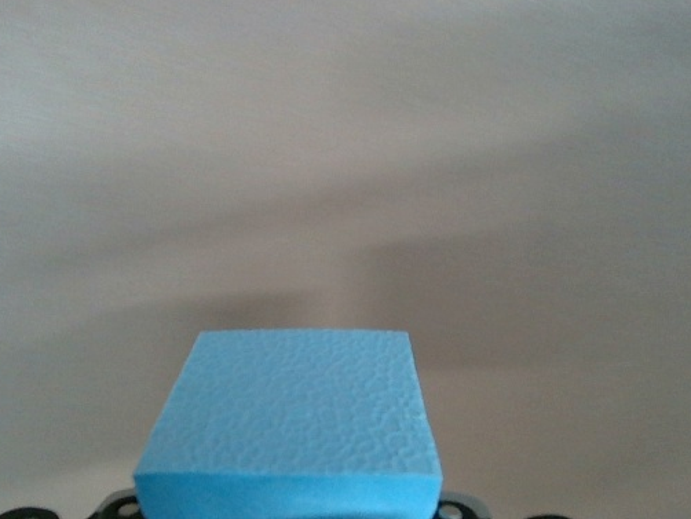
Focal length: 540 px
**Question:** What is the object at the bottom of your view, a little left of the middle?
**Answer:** It is a light blue block with a dimpled, foam-like top.

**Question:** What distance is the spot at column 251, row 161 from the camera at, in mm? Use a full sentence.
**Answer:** The estimated depth of the spot at column 251, row 161 from the camera is 204 mm.

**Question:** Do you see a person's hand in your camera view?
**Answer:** No, there is no hand in view.

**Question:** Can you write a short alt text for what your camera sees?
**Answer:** A blue block with a textured top sits at the bottom of the frame in front of a plain, softly shadowed greyish-beige surface.

